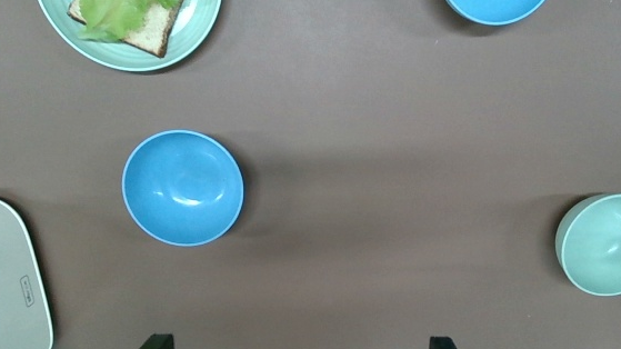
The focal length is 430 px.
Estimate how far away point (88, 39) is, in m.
0.480
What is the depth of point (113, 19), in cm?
46.0
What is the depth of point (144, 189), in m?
0.502
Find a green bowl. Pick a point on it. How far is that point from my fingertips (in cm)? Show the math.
Where the fingertips would meet: pixel (304, 345), depth ≈ 16.4 cm
Green bowl: pixel (596, 236), depth ≈ 57.6 cm
Ahead = object depth - fingertip depth = 57.6 - 16.4 = 41.2 cm
Right of the fingertips ≈ 36.7 cm
Down from the fingertips ≈ 1.0 cm
Straight-line distance = √(ahead² + right² + down²) = √(41.2² + 36.7² + 1.0²) = 55.2 cm
